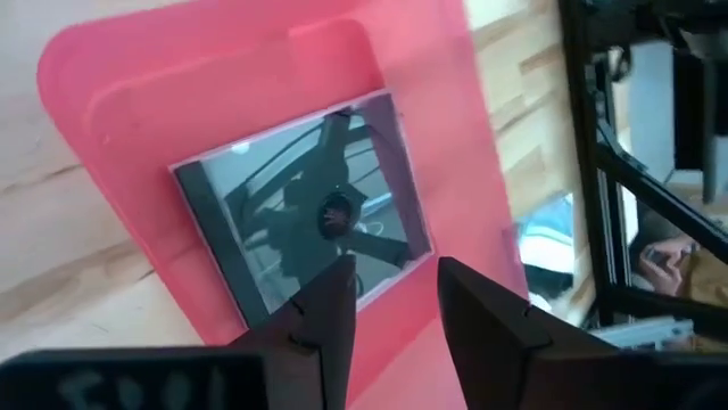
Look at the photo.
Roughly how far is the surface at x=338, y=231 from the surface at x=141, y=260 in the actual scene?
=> 10.9cm
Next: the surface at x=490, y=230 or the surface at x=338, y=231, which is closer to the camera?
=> the surface at x=338, y=231
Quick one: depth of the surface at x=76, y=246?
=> 15.3cm
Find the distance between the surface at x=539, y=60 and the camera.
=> 37.2cm
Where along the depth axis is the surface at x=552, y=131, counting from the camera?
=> 40.1cm
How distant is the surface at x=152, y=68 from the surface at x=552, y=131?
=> 38.2cm
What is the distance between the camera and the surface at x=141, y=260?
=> 16.9cm
